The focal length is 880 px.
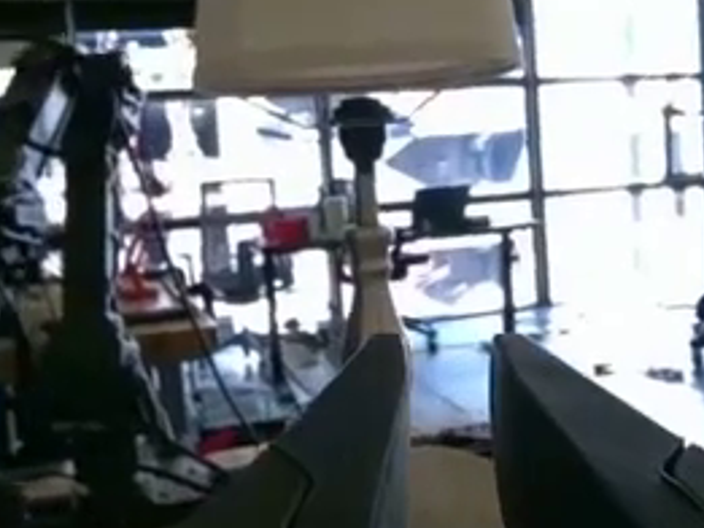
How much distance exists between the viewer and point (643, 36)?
488.2 centimetres

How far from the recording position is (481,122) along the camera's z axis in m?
5.031

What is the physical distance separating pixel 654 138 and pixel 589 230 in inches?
24.91

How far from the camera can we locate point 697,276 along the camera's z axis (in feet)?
15.924

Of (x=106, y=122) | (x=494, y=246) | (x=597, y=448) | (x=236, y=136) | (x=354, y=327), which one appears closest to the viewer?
(x=597, y=448)

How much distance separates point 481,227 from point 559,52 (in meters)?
1.099

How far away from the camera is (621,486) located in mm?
70

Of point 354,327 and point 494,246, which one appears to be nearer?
point 354,327

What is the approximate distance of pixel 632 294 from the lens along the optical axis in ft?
16.276

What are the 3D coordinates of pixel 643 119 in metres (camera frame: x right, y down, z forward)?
(1.658, -0.822, 4.907)

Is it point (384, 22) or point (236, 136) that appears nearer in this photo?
point (384, 22)

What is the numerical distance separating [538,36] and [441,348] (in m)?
1.872

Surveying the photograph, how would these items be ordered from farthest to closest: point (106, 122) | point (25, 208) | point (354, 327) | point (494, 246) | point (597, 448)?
point (494, 246) > point (106, 122) > point (354, 327) > point (25, 208) > point (597, 448)

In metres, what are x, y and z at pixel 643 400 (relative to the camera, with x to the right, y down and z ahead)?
(1.350, 0.627, 4.040)

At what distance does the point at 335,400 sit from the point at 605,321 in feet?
16.621

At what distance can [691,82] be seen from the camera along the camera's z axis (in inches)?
191.65

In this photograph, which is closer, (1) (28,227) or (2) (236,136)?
(1) (28,227)

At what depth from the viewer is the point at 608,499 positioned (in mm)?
72

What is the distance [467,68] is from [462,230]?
14.498 feet

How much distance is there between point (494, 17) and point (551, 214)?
4530mm

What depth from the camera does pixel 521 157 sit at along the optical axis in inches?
197.55

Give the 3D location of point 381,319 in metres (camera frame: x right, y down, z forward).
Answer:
(0.024, 0.042, 0.682)

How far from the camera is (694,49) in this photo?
4.850 meters
